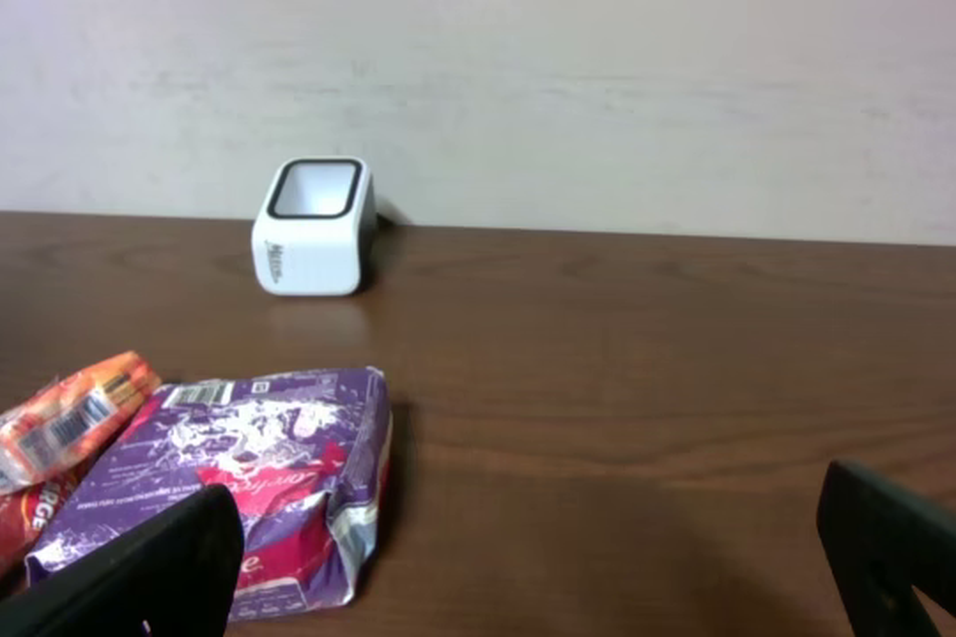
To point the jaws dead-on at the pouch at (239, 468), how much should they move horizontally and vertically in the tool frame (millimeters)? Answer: 114 mm left, then 83 mm down
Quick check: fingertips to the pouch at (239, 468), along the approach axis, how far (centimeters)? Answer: 11.5 cm
